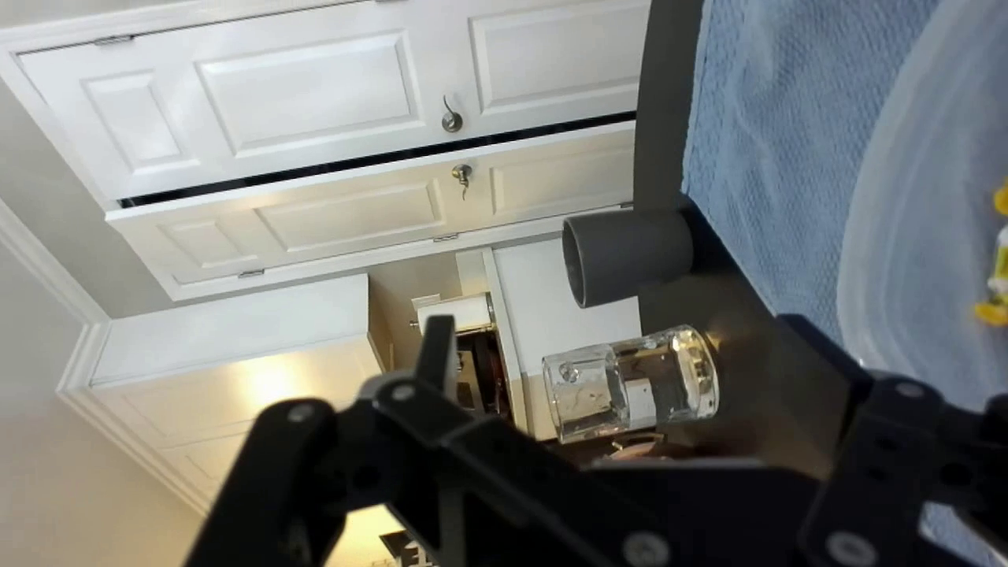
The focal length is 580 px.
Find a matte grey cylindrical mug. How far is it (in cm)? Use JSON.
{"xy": [628, 246], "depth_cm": 52.0}
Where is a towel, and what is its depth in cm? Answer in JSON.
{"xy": [799, 57], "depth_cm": 31.7}
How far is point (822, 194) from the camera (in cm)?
31.7
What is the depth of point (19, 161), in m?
1.850
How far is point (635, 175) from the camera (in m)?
0.657
